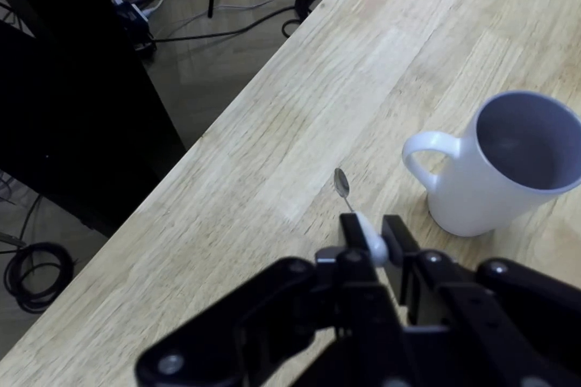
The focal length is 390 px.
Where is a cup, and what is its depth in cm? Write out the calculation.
Pixel: (488, 185)
Edges: (477, 109), (528, 212)
Size in the image = √((528 − 477)² + (212 − 109)²) = 115 px
Actual size ≈ 8.4 cm
Depth = focal length × actual size ÷ size in the image = 390 × 8.4 ÷ 115 = 28.5 cm
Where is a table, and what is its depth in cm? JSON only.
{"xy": [278, 177], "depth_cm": 40.1}
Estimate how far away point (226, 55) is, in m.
1.32
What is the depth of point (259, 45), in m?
1.33
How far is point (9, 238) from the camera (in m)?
1.03
